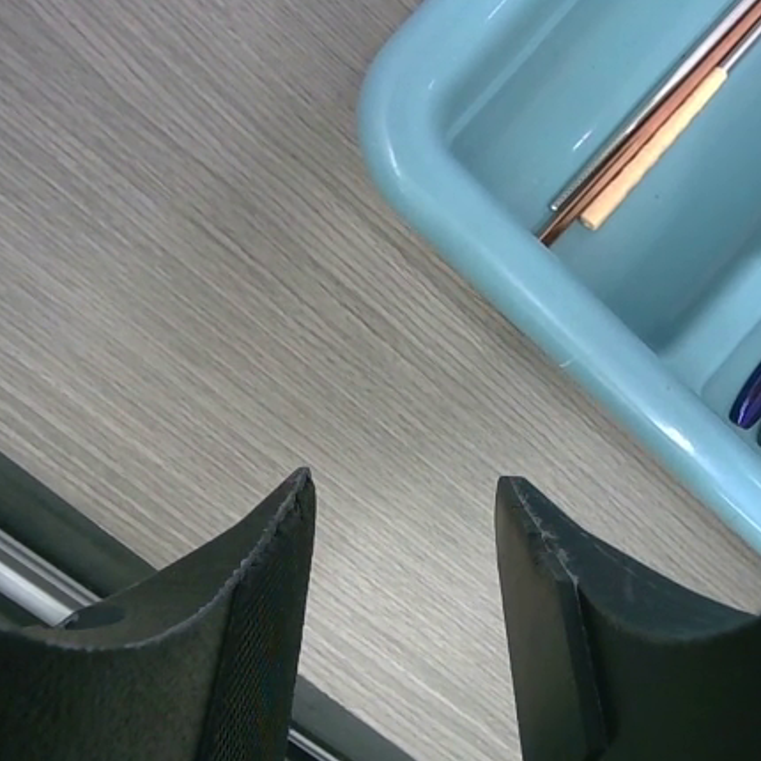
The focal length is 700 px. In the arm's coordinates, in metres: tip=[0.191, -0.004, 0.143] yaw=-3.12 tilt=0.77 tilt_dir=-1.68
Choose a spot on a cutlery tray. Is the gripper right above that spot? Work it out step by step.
Cutlery tray: pixel (685, 257)
Going straight down, the gripper lands at: (370, 412)
Gap right in the picture ≈ 0.125 m
Gap up in the picture ≈ 0.062 m
Picture right, in the arm's axes = (cos(yaw), sin(yaw)) = (cos(-3.12), sin(-3.12)) = (-1.000, -0.022)
Picture up, in the arm's axes = (-sin(yaw), cos(yaw)) = (0.022, -1.000)
Move = gap right × picture right + gap up × picture up = 0.125 × (-1.000, -0.022) + 0.062 × (0.022, -1.000) = (-0.124, -0.065) m
New position = tip + move = (0.191, -0.004) + (-0.124, -0.065) = (0.067, -0.069) m
Length of the move = √((-0.124)² + (-0.065)²) = 0.140 m
Lined up (within 0.02 m)? 0.140 ≥ 0.02, so no
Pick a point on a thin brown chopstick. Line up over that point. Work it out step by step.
Thin brown chopstick: pixel (620, 156)
Going straight down, the gripper lands at: (370, 412)
Gap right in the picture ≈ 0.097 m
Gap up in the picture ≈ 0.100 m
Picture right, in the arm's axes = (cos(yaw), sin(yaw)) = (cos(-3.12), sin(-3.12)) = (-1.000, -0.022)
Picture up, in the arm's axes = (-sin(yaw), cos(yaw)) = (0.022, -1.000)
Move = gap right × picture right + gap up × picture up = 0.097 × (-1.000, -0.022) + 0.100 × (0.022, -1.000) = (-0.095, -0.102) m
New position = tip + move = (0.191, -0.004) + (-0.095, -0.102) = (0.096, -0.106) m
Length of the move = √((-0.095)² + (-0.102)²) = 0.139 m
Already lined up (within 0.02 m)? 0.139 ≥ 0.02, so no
